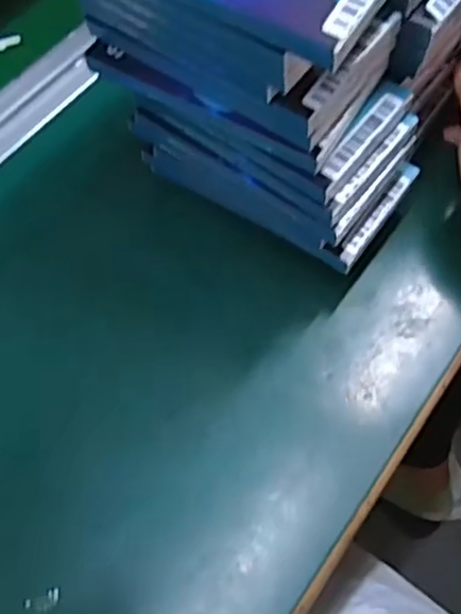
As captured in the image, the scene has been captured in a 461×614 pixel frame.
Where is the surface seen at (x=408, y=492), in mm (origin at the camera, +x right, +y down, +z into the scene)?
(252, 260, 972)

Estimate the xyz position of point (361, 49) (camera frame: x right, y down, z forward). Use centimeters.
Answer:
(6.0, -11.8, 31.0)

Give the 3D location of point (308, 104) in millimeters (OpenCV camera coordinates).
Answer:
(34, -89, 300)

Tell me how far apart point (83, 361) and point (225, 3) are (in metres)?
0.214

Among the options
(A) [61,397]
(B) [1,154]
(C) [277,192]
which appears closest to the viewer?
(C) [277,192]

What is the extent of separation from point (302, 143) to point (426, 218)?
151mm

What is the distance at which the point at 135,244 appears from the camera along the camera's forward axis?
425mm

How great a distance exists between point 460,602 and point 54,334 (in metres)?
0.874

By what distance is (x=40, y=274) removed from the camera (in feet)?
1.381

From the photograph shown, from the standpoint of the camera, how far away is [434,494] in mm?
973

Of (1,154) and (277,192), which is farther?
(1,154)

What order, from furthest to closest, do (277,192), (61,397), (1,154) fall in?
(1,154) > (61,397) > (277,192)

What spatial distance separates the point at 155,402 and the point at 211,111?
158mm

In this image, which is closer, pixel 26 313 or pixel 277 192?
pixel 277 192

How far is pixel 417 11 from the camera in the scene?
0.321 metres

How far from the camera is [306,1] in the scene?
253 mm

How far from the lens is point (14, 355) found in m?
0.395

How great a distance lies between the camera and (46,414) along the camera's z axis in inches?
15.13

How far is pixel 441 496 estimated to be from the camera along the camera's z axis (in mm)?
978

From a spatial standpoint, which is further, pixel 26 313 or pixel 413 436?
pixel 26 313

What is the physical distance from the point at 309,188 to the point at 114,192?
0.151 meters

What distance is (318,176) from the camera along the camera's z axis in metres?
0.329
